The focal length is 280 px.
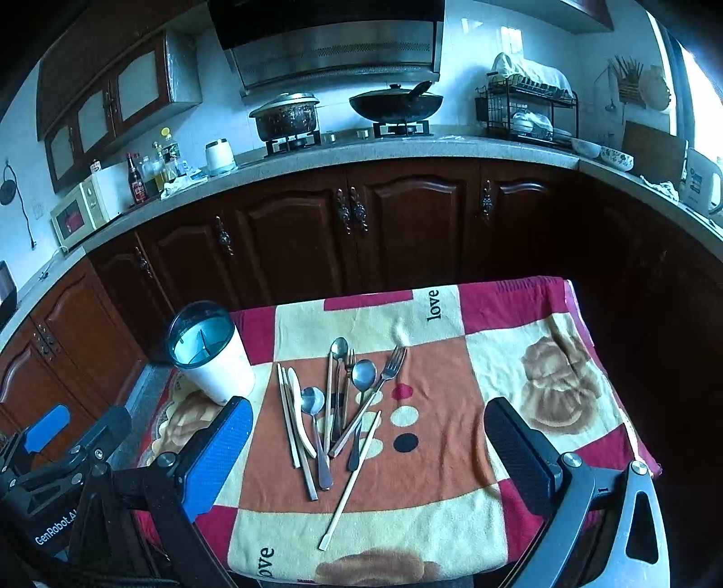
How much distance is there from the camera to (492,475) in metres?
0.283

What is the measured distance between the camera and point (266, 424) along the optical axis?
15.23 inches

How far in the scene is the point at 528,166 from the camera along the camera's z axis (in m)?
0.673

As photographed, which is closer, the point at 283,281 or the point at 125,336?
the point at 283,281

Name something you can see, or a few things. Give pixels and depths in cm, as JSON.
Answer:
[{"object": "patchwork cloth", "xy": [533, 362], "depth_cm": 40.6}]

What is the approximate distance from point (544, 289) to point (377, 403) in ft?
1.291

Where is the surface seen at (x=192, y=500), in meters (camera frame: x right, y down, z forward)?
(-0.052, 0.055, 0.060)

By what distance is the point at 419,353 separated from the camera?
45.9 centimetres

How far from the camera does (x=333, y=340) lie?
1.613 feet

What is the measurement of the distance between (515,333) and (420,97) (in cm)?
75.3

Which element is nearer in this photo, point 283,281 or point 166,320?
point 283,281

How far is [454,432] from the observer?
34.3cm

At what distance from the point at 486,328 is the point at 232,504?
49.6 centimetres

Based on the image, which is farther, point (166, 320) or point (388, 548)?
point (166, 320)

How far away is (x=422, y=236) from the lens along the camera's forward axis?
2.788 ft

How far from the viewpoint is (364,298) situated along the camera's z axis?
1.662 ft

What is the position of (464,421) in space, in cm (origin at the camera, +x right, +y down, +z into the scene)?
(13.9, 13.9, 35.2)

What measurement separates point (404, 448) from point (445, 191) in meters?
0.720
